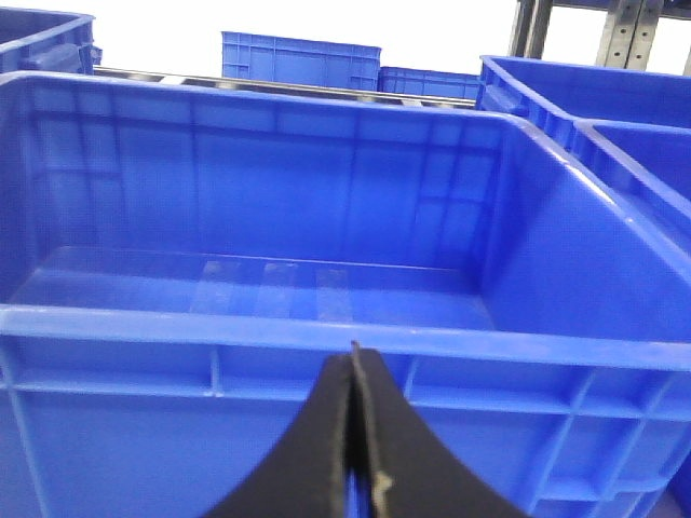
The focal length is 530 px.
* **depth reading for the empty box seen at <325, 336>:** 7.1 in
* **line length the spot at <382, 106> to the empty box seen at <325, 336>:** 12.6 in
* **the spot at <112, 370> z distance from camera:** 7.3 in
